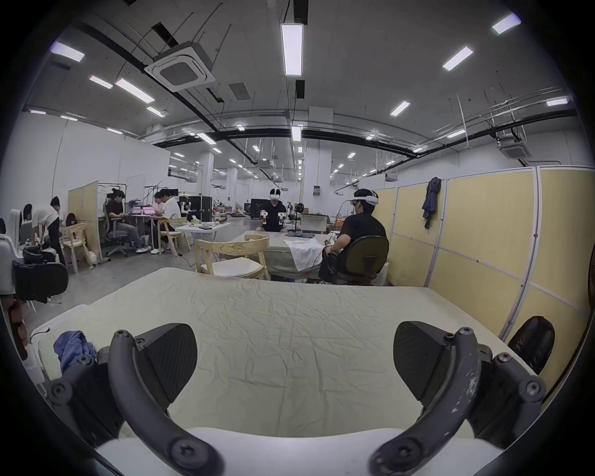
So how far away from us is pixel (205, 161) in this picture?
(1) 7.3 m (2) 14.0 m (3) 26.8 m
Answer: (1) 7.3 m
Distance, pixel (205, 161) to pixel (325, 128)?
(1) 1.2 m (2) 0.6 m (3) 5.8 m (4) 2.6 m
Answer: (3) 5.8 m
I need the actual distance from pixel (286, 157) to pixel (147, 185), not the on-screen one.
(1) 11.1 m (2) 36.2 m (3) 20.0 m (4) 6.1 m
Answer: (4) 6.1 m
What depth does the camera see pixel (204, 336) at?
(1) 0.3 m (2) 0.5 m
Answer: (2) 0.5 m
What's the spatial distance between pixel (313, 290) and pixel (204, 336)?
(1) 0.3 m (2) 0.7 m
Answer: (2) 0.7 m
